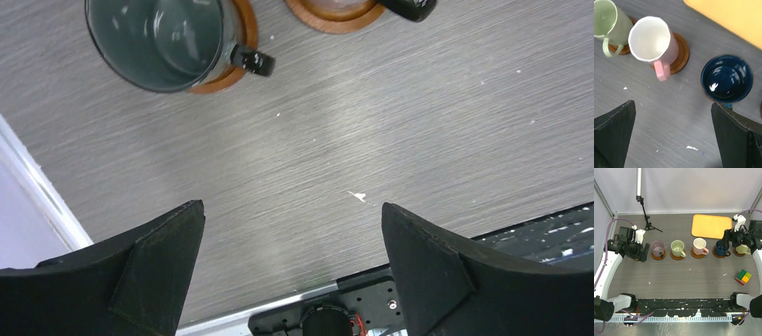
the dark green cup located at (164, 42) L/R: left
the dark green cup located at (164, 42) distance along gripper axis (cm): 18.0
